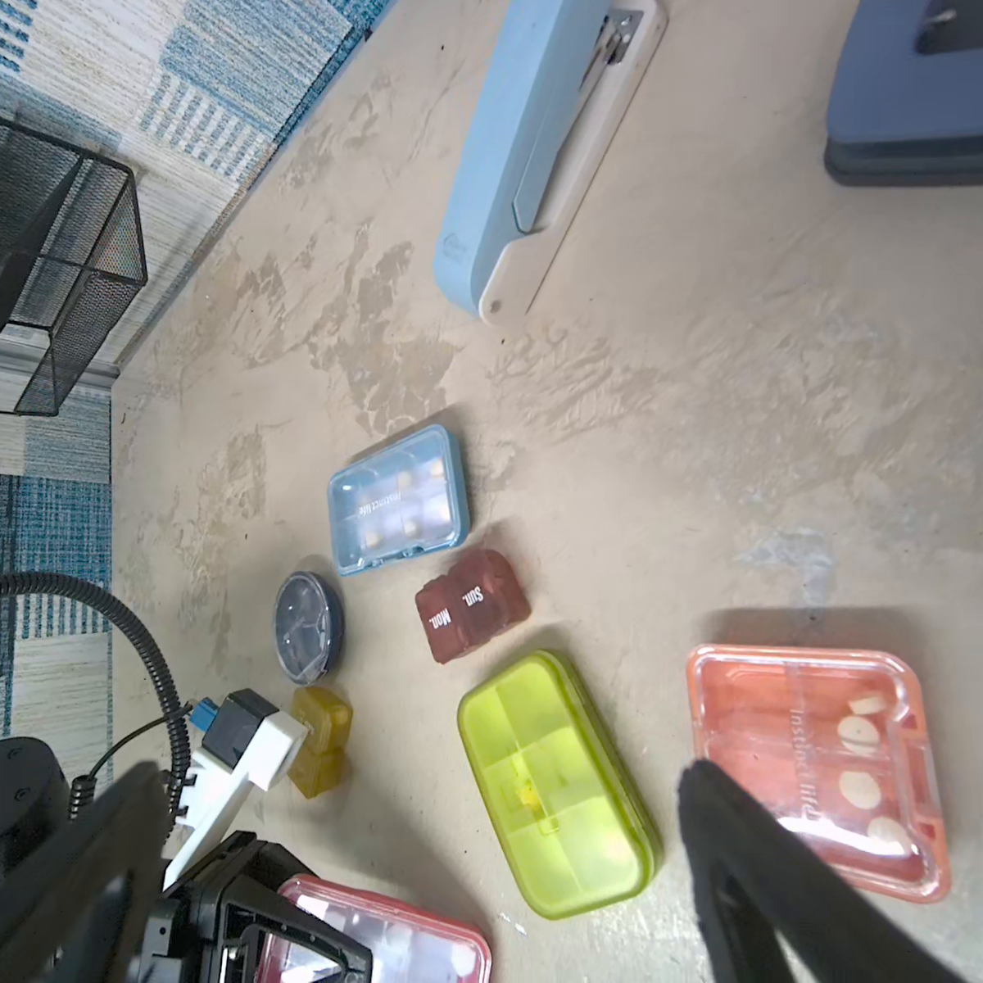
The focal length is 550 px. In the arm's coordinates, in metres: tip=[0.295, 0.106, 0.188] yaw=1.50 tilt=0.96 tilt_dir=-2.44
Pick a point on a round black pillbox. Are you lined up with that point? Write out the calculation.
Round black pillbox: pixel (308, 627)
Going straight down, the gripper lands at: (736, 685)
Offset right in the picture ≈ -0.273 m
Offset up in the picture ≈ 0.005 m
Picture right, in the arm's axes = (cos(yaw), sin(yaw)) = (cos(1.50), sin(1.50)) = (0.071, 0.997)
Picture up, in the arm's axes = (-sin(yaw), cos(yaw)) = (-0.997, 0.071)
Move = offset right × picture right + offset up × picture up = -0.273 × (0.071, 0.997) + 0.005 × (-0.997, 0.071) = (-0.024, -0.272) m
Target = tip + move = (0.295, 0.106) + (-0.024, -0.272) = (0.271, -0.166) m
Distance to move = √((-0.024)² + (-0.272)²) = 0.273 m
Lined up (within 0.02 m)? 0.273 ≥ 0.02, so no
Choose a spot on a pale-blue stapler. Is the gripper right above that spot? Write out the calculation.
Pale-blue stapler: pixel (540, 162)
Going straight down, the gripper lands at: (736, 685)
Offset right in the picture ≈ -0.059 m
Offset up in the picture ≈ 0.219 m
Picture right, in the arm's axes = (cos(yaw), sin(yaw)) = (cos(1.50), sin(1.50)) = (0.071, 0.997)
Picture up, in the arm's axes = (-sin(yaw), cos(yaw)) = (-0.997, 0.071)
Move = offset right × picture right + offset up × picture up = -0.059 × (0.071, 0.997) + 0.219 × (-0.997, 0.071) = (-0.223, -0.043) m
Target = tip + move = (0.295, 0.106) + (-0.223, -0.043) = (0.072, 0.063) m
Distance to move = √((-0.223)² + (-0.043)²) = 0.227 m
Lined up (within 0.02 m)? 0.227 ≥ 0.02, so no
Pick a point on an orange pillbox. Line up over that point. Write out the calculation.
Orange pillbox: pixel (816, 775)
Going straight down, the gripper lands at: (736, 685)
Offset right in the picture ≈ 0.023 m
Offset up in the picture ≈ -0.025 m
Picture right, in the arm's axes = (cos(yaw), sin(yaw)) = (cos(1.50), sin(1.50)) = (0.071, 0.997)
Picture up, in the arm's axes = (-sin(yaw), cos(yaw)) = (-0.997, 0.071)
Move = offset right × picture right + offset up × picture up = 0.023 × (0.071, 0.997) + (-0.025) × (-0.997, 0.071) = (0.027, 0.021) m
Target = tip + move = (0.295, 0.106) + (0.027, 0.021) = (0.322, 0.127) m
Distance to move = √(0.027² + 0.021²) = 0.034 m
Lined up before the move (within 0.02 m)? 0.034 ≥ 0.02, so no
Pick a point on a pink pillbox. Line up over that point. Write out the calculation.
Pink pillbox: pixel (394, 936)
Going straight down, the gripper lands at: (736, 685)
Offset right in the picture ≈ -0.174 m
Offset up in the picture ≈ -0.142 m
Picture right, in the arm's axes = (cos(yaw), sin(yaw)) = (cos(1.50), sin(1.50)) = (0.071, 0.997)
Picture up, in the arm's axes = (-sin(yaw), cos(yaw)) = (-0.997, 0.071)
Move = offset right × picture right + offset up × picture up = -0.174 × (0.071, 0.997) + (-0.142) × (-0.997, 0.071) = (0.129, -0.184) m
Target = tip + move = (0.295, 0.106) + (0.129, -0.184) = (0.424, -0.078) m
Distance to move = √(0.129² + (-0.184)²) = 0.225 m
Lined up before the move (within 0.02 m)? 0.225 ≥ 0.02, so no
